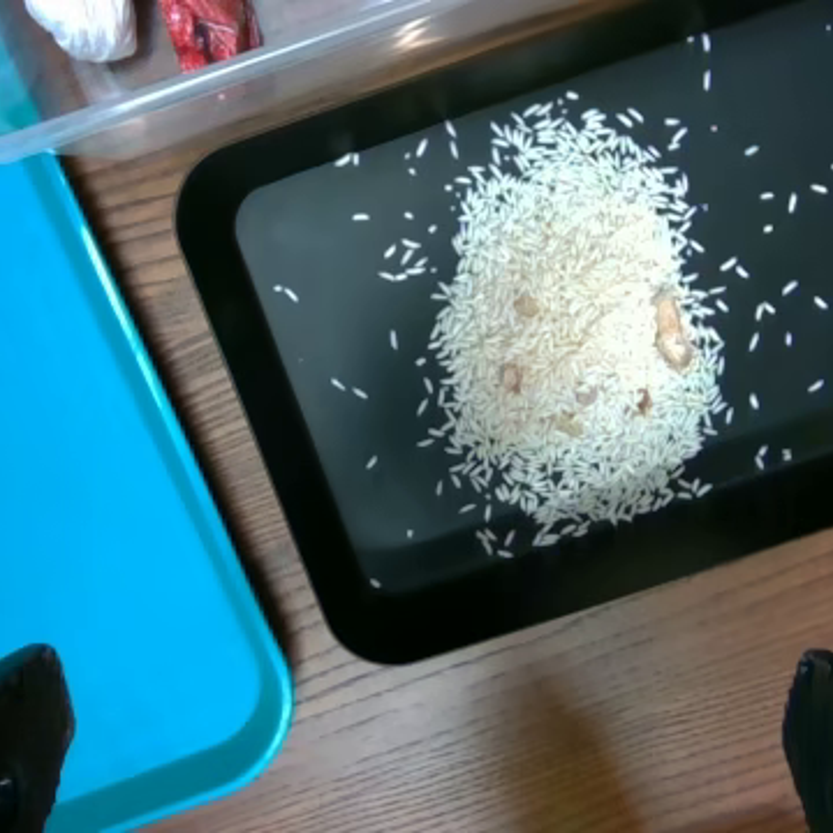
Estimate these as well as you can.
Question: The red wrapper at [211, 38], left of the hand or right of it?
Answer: I'd say left.

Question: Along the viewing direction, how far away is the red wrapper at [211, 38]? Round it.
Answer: Around 25cm.

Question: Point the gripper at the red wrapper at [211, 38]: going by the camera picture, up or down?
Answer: Up, as the camera sees it.

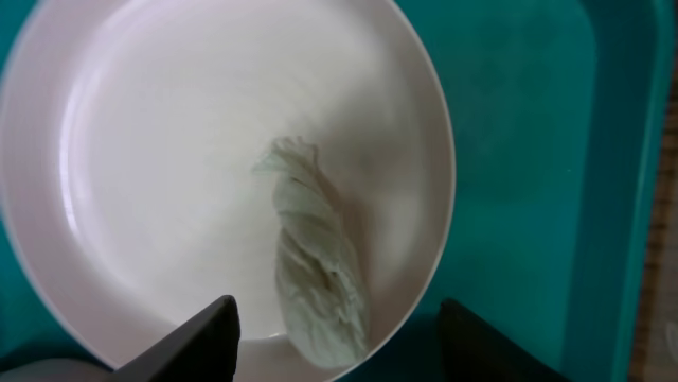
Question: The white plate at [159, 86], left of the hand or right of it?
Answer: I'd say left.

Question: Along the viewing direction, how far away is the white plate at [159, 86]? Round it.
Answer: Around 14cm.

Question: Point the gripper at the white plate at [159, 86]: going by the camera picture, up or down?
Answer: Up, as the camera sees it.

